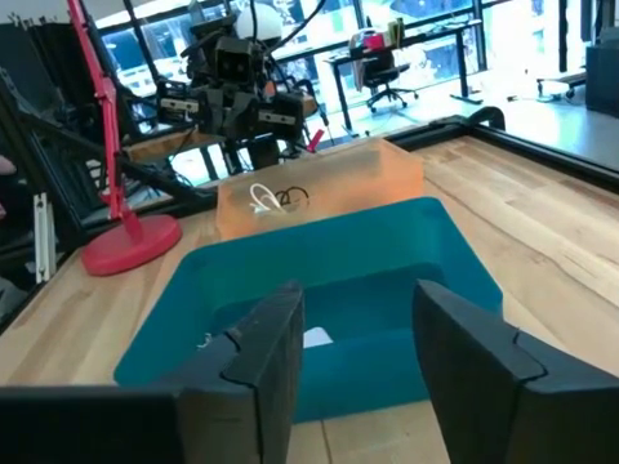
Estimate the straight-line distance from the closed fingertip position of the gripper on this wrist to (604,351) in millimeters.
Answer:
252

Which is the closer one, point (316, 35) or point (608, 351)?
point (608, 351)

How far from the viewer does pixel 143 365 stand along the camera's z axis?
297 millimetres

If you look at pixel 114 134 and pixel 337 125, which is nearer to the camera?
pixel 114 134

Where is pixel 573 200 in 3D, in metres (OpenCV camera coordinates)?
(0.296, -0.035, 0.454)

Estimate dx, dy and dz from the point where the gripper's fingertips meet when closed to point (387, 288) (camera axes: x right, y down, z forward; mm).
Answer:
(61, 36, 296)

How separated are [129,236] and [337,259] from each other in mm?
360

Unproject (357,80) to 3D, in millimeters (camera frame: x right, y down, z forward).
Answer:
(413, -1283, 3531)

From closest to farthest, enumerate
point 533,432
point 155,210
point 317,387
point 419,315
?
point 533,432 → point 419,315 → point 317,387 → point 155,210

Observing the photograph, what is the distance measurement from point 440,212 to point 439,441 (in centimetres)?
21.2

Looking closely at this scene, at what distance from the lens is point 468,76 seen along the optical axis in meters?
3.66

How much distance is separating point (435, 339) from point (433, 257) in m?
0.35

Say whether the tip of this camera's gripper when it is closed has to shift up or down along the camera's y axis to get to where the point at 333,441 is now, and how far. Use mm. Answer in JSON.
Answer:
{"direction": "down", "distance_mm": 116}

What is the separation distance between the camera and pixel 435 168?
0.66 m

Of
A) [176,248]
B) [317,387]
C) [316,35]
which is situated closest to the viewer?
[317,387]

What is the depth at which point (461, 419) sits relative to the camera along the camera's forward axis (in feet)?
0.25

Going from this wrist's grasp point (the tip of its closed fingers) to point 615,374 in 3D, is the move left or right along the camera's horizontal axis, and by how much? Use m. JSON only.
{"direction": "right", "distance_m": 0.178}

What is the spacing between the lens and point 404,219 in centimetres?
41.2

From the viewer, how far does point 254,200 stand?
0.56 m

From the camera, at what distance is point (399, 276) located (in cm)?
41.8

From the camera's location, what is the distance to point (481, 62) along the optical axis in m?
3.64

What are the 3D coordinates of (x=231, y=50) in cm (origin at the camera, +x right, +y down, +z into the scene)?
(-9.8, -22.8, 53.0)

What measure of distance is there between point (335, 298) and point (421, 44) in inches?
143.89

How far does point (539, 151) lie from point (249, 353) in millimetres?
614

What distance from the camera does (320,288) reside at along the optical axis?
17.23 inches

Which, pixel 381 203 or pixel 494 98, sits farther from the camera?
pixel 494 98

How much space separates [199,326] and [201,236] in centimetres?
25.9
